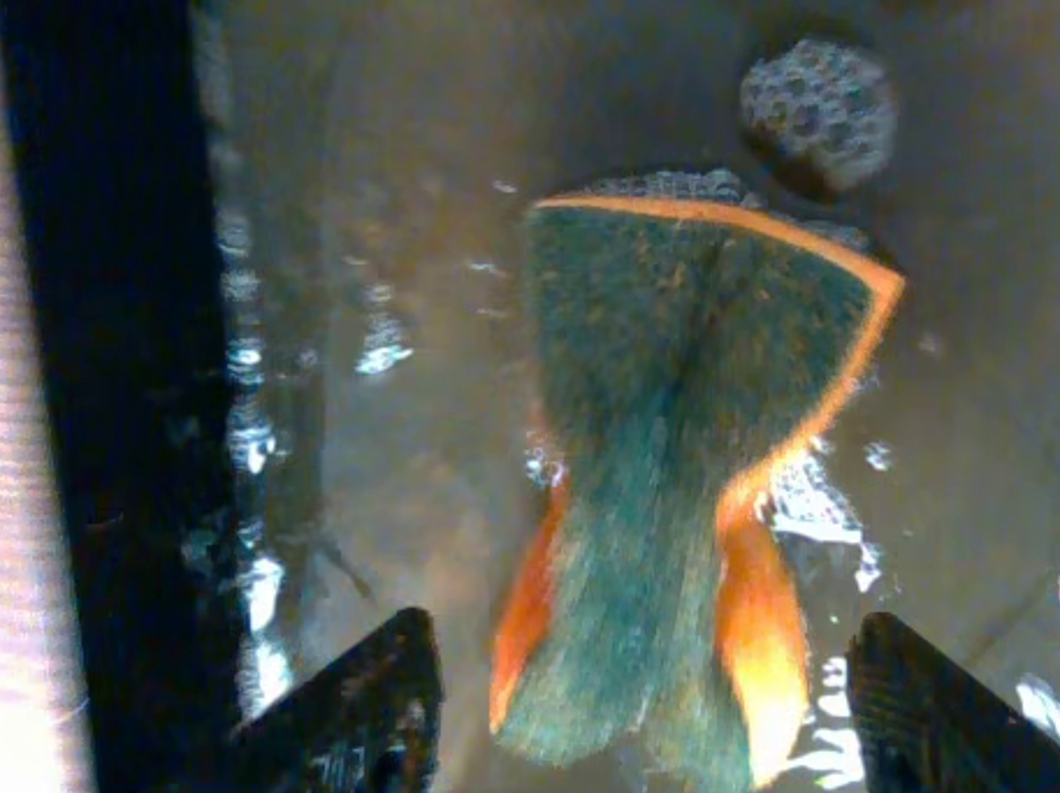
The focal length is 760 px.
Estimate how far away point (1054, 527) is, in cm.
13.2
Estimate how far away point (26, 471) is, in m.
0.162
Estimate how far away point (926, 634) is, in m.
0.139
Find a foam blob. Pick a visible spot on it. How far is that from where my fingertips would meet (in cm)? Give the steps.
Where the fingertips would meet: at (636, 652), depth: about 9.5 cm
Foam blob: at (822, 107), depth: about 12.3 cm
Forward = object depth - fingertip depth = 12.3 - 9.5 = 2.8 cm
Right of the fingertips: about 3.0 cm
Down from the fingertips: about -7.9 cm
Straight-line distance = sqrt(forward^2 + right^2 + down^2) = sqrt(2.8^2 + 3.0^2 + (-7.9)^2) = 8.9 cm
